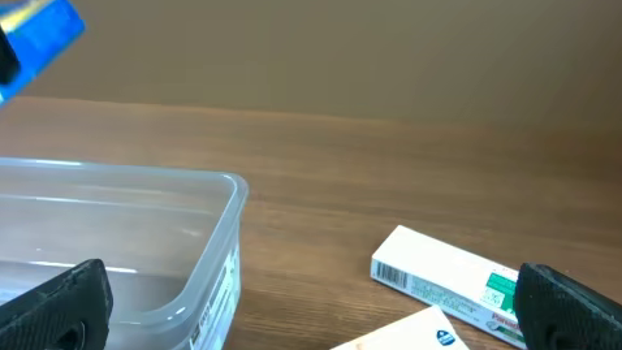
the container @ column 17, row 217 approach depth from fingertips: 197 mm
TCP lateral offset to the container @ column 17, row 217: left: 244 mm
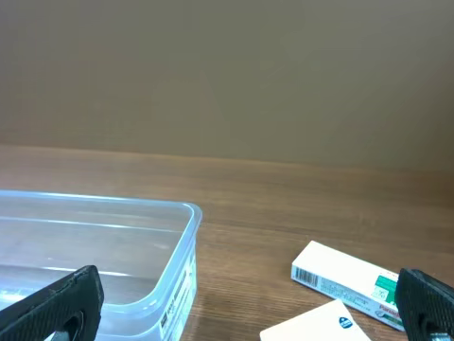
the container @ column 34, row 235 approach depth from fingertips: 197 mm
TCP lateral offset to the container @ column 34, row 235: left: 244 mm
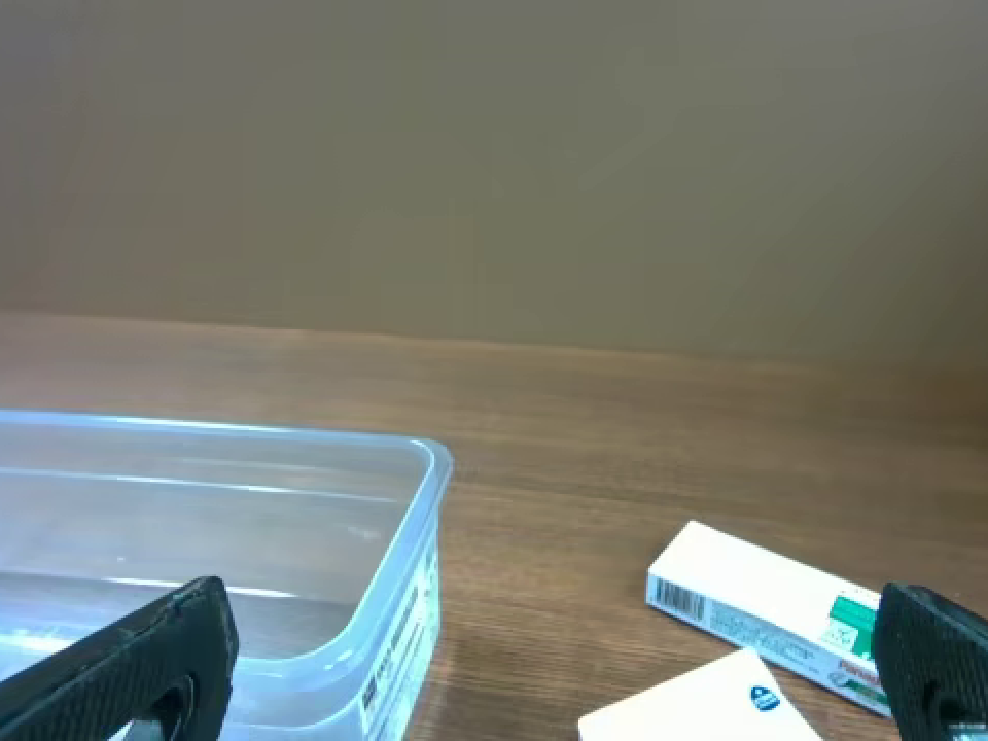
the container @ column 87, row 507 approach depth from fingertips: 197 mm
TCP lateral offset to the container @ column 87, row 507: left: 243 mm
